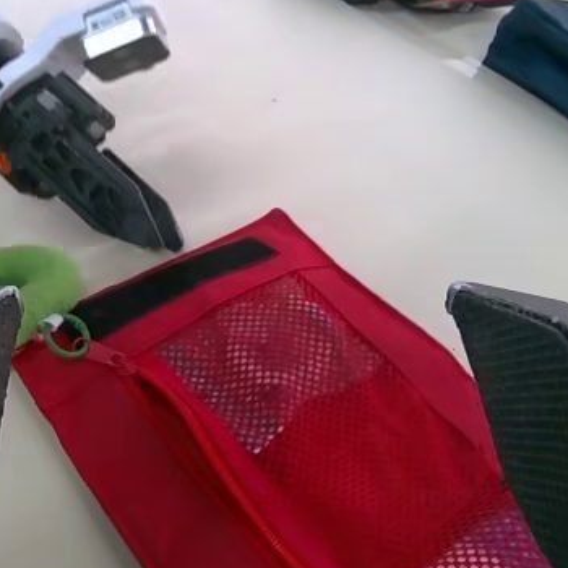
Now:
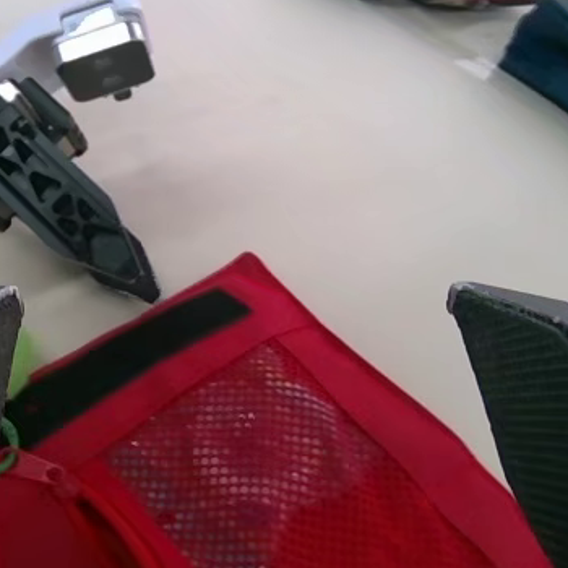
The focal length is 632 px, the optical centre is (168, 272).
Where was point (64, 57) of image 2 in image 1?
[89, 53]
